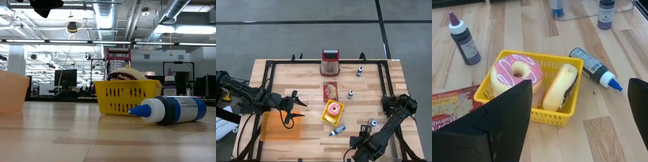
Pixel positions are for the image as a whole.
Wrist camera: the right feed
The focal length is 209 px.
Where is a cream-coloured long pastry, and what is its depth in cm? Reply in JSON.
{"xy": [559, 87], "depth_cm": 29.9}
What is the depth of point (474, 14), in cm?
59.5
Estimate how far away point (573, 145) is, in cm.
31.4
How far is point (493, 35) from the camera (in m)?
0.52
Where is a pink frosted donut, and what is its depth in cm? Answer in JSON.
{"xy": [517, 75], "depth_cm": 34.6}
